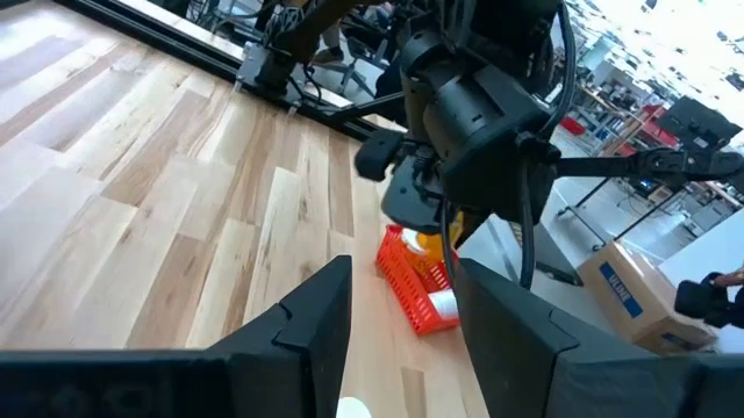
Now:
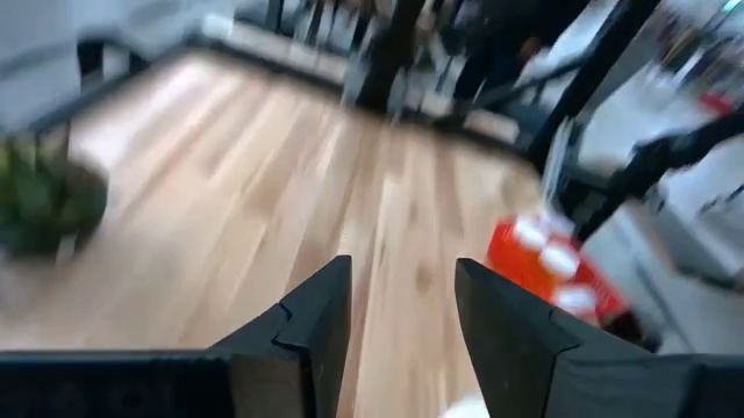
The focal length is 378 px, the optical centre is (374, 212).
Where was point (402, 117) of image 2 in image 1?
[299, 110]
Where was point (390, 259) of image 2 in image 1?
[274, 256]
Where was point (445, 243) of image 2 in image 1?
[334, 242]
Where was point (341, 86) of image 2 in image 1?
[234, 72]
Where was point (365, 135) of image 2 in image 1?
[258, 125]
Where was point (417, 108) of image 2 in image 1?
[316, 103]
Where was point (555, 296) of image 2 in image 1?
[431, 293]
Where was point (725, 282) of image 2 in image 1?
[570, 276]
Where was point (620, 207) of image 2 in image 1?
[494, 211]
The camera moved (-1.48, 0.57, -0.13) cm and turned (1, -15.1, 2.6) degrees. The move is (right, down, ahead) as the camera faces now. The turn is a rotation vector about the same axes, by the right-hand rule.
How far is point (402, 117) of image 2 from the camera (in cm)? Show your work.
In image 1: (299, 110)
Lens distortion: small
With the camera's turn undone = (299, 110) rotated by (-1, 15.1, -2.6) degrees = (395, 120)
Disparity in x = 395 − 402 = -7 px, too small to triangulate
Depth ≈ 76.9 cm
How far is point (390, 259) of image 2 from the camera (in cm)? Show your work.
In image 1: (274, 256)
Lens distortion: small
With the camera's turn undone = (274, 256) rotated by (-1, 15.1, -2.6) degrees = (378, 263)
Disparity in x = 378 − 390 = -12 px
Pixels from centre = 378 − 374 = 4 px
Depth = (focal length × move right − pixels from centre × move ahead) / disparity = (378 × (-1.48) − 4 × (-0.13)) / (-12) = (-559.44 − (-0.52)) / (-12) = -558.92 / (-12) = 46.6 cm
